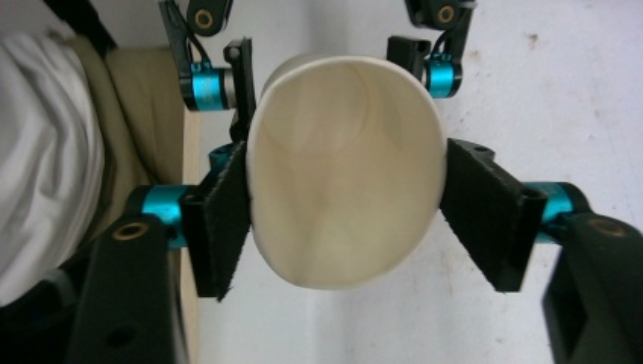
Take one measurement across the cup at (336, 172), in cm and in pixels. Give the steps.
Actual span ≈ 5.8 cm
Endpoints: (247, 172), (445, 172)
Span in the image = 445 − 247 = 198 px
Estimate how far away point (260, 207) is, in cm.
9.8
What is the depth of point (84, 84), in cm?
31.2
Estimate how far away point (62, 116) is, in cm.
28.5
